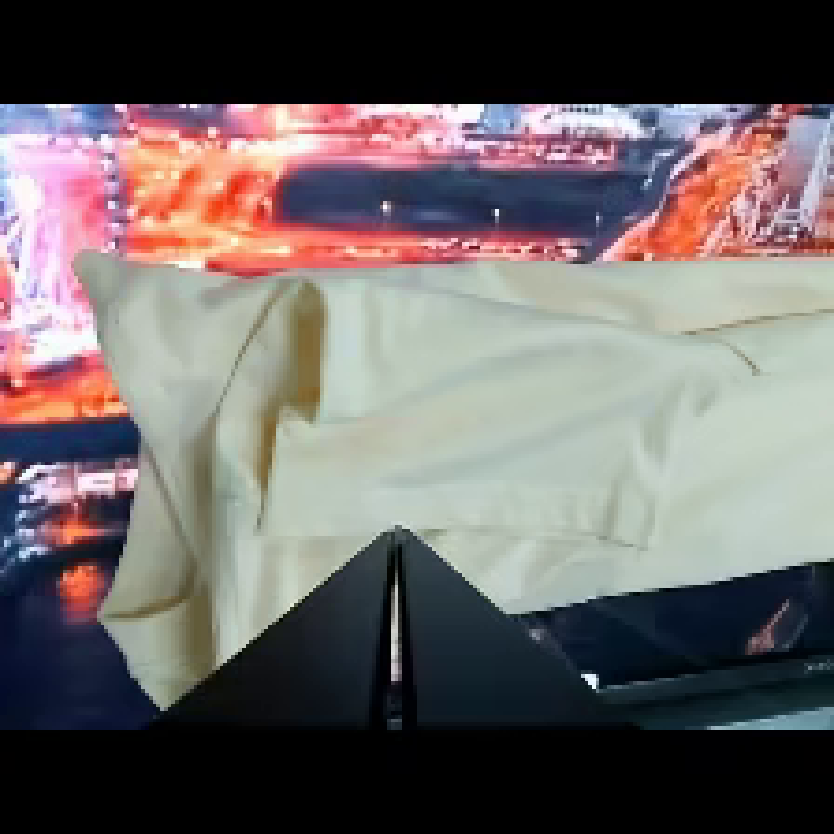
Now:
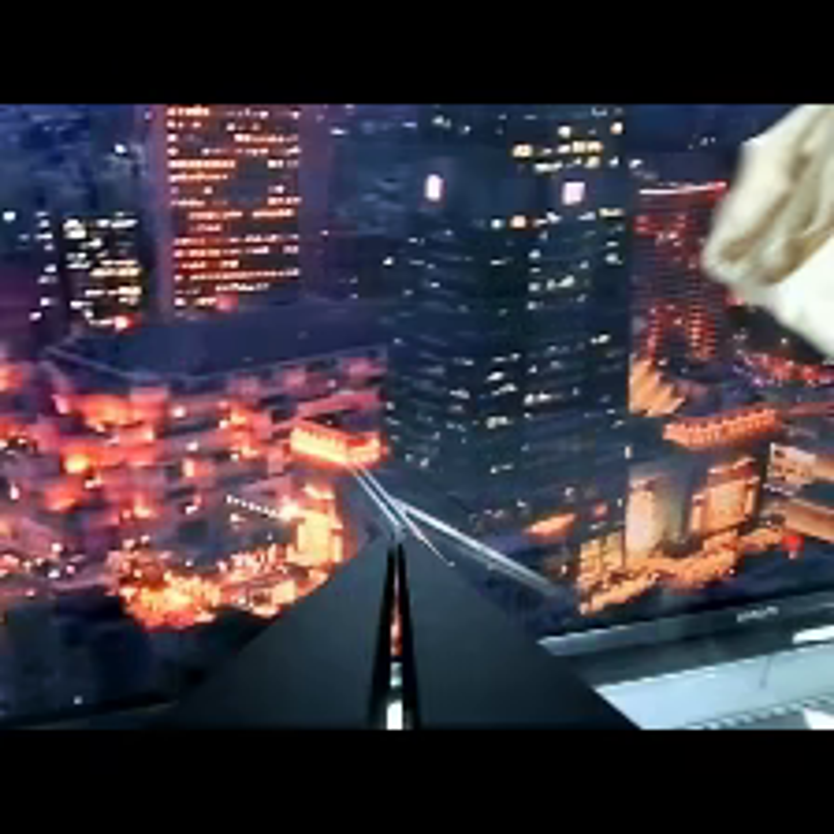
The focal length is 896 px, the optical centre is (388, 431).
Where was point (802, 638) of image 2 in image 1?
out of view
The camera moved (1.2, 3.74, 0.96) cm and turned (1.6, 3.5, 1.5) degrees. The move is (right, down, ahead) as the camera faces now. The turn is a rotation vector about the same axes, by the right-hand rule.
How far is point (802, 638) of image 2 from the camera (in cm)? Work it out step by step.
Match in image 1: out of view, so can't triangulate
Depth by eye ≈ 52.0 cm
